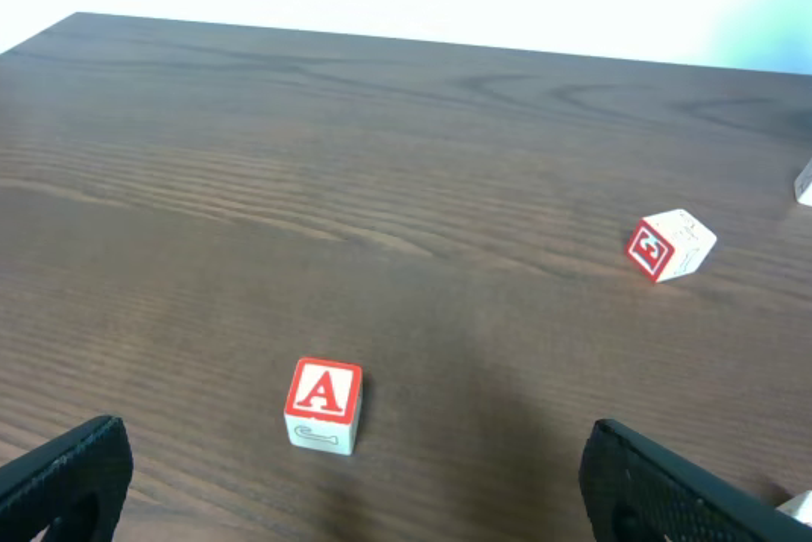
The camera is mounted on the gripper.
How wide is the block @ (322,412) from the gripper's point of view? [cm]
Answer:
3.2
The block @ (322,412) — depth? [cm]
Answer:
21.2
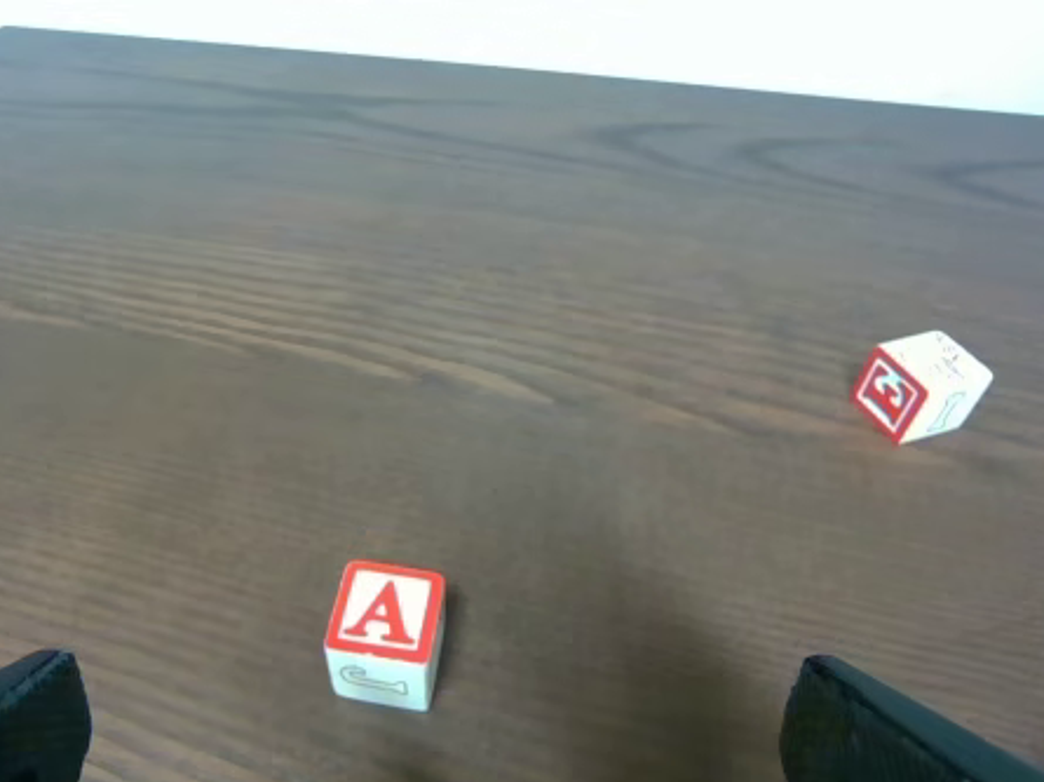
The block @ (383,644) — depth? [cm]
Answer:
21.3
